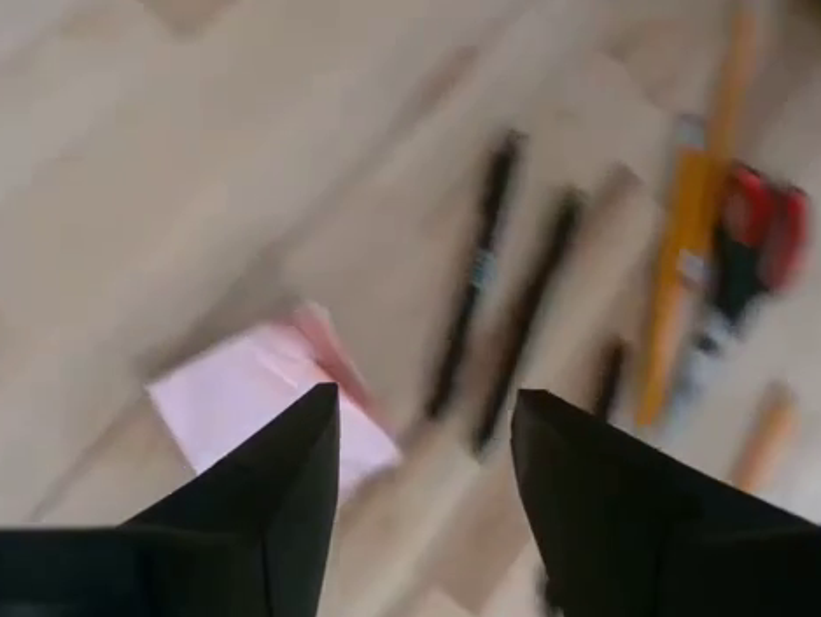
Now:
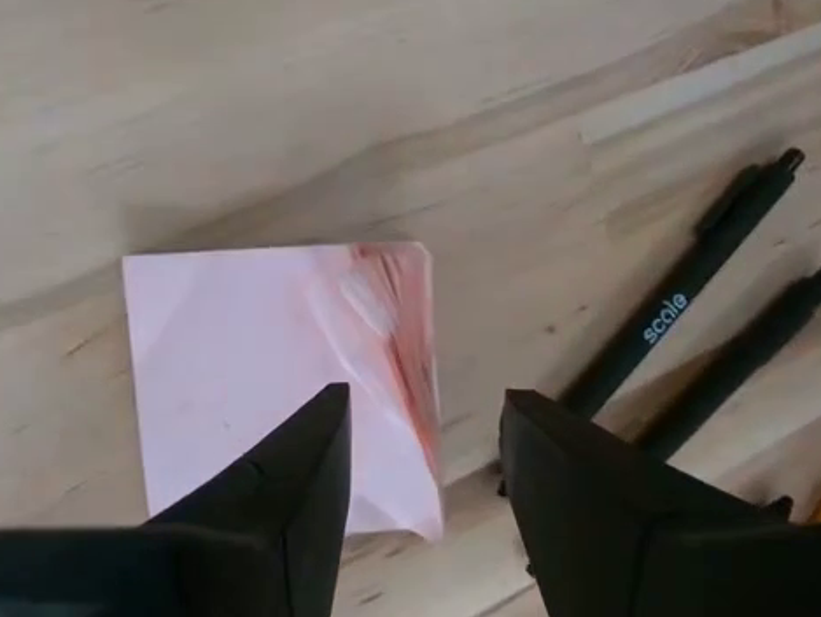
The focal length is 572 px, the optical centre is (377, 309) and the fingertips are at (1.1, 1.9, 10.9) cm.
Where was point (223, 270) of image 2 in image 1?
[206, 367]
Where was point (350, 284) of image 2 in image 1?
[280, 344]
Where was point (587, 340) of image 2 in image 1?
[443, 304]
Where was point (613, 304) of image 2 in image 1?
[450, 275]
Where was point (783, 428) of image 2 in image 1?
[602, 295]
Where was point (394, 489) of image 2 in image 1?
[361, 448]
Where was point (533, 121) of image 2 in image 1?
[348, 190]
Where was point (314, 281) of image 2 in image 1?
[259, 351]
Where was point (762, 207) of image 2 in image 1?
[512, 175]
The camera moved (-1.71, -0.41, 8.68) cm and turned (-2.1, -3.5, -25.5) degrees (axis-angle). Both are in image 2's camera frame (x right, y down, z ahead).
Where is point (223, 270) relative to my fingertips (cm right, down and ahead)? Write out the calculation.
Same point in image 1: (206, 367)
Lens distortion: small, but the shift is too small to rely on once the turn is undone
Depth by eye ~ 13.9 cm
Right of the camera = (x - centre x) * depth / focal length = (223 - 377) * 13.9 / 572 = -3.7 cm
Down from the camera = (y - centre y) * depth / focal length = (270 - 309) * 13.9 / 572 = -0.9 cm
From the fingertips = (right, down, depth) - fingertips = (-3.7, -0.9, 13.9) - (1.1, 1.9, 10.9) = (-4.8, -2.8, 3.0) cm
Would closing now pinch that exact spot? no
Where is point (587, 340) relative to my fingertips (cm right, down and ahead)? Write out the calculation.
Same point in image 1: (443, 304)
Lens distortion: small
Without the rotation = (443, 304) rotated by (2.1, 3.5, 25.5) degrees = (478, 320)
Disparity in x = 478 - 587 = -109 px
Pixels from centre = 478 - 377 = 101 px
Depth = (focal length * move right - pixels from centre * move ahead) / disparity = (572 * (-1.71) - 101 * 8.68) / (-109) = (-978.12 - 876.68) / (-109) = -1854.8 / (-109) = 17.0 cm
Right of the camera = (x - centre x) * depth / focal length = (587 - 377) * 17.0 / 572 = 6.2 cm
Down from the camera = (y - centre y) * depth / focal length = (340 - 309) * 17.0 / 572 = 0.9 cm
From the fingertips = (right, down, depth) - fingertips = (6.2, 0.9, 17.0) - (1.1, 1.9, 10.9) = (5.1, -1.0, 6.1) cm
Would closing now pinch that exact spot? no
